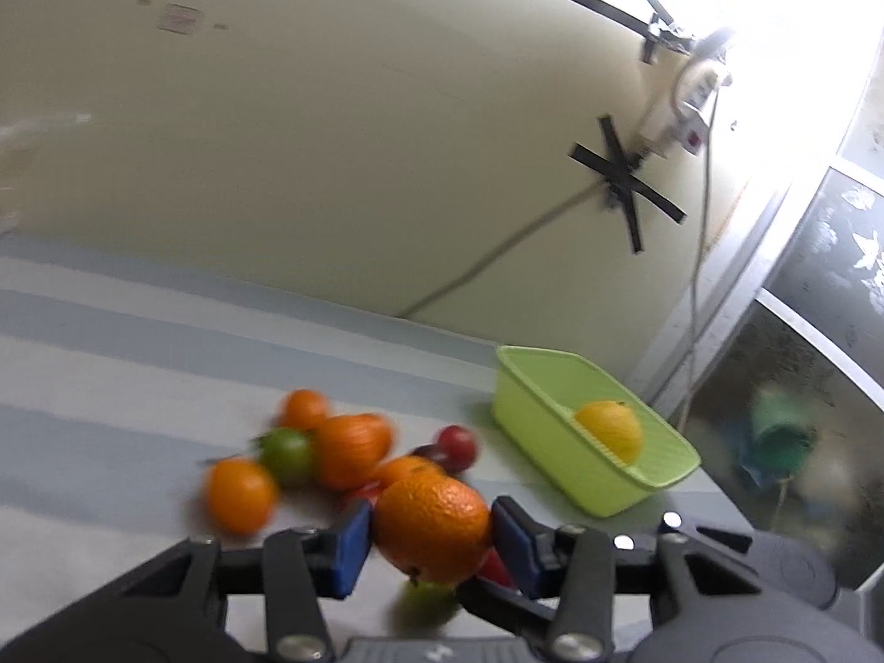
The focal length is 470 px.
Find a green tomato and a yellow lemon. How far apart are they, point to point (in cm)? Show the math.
Green tomato: pixel (288, 453), depth ≈ 21.1 cm
Yellow lemon: pixel (610, 431), depth ≈ 34.8 cm
Gap across the image ≈ 20.4 cm
Depth gap = 34.8 - 21.1 = 13.7 cm
Total distance = √(gap across the image² + depth gap²) = √(20.4² + 13.7²) = 24.6 cm
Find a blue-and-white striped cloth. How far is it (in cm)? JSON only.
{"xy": [82, 376], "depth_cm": 20.5}
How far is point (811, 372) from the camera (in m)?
0.516
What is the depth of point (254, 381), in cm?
28.1
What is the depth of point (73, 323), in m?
0.232
